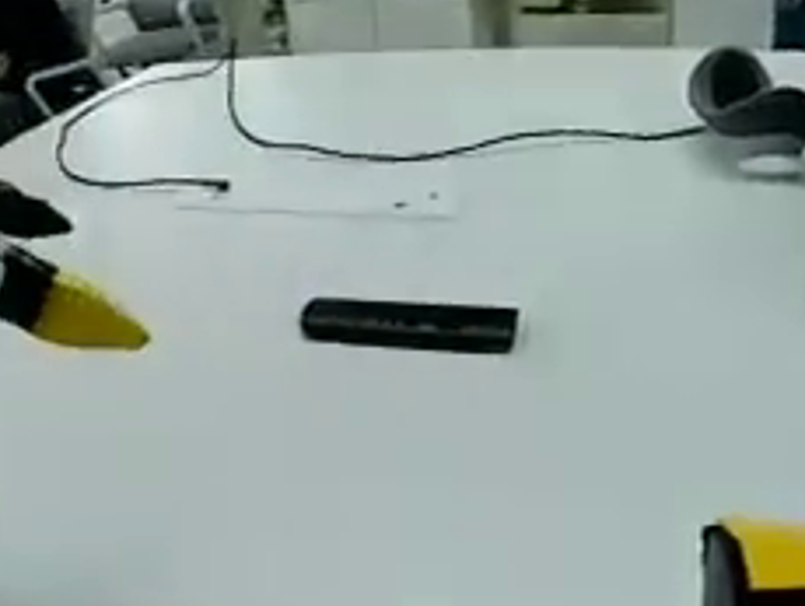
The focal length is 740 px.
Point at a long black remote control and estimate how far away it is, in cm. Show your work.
Location: (446, 327)
Edges: (302, 320), (515, 332)
Span in pixels = sqrt((515 - 302)^2 + (332 - 320)^2) = 213 px
Physical span ≈ 14.5 cm
Depth = focal length * physical span / span in pixels = 740 * 14.5 / 213 = 50.4 cm
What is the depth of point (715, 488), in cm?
31.7
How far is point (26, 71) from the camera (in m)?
2.485
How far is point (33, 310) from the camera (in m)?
0.293
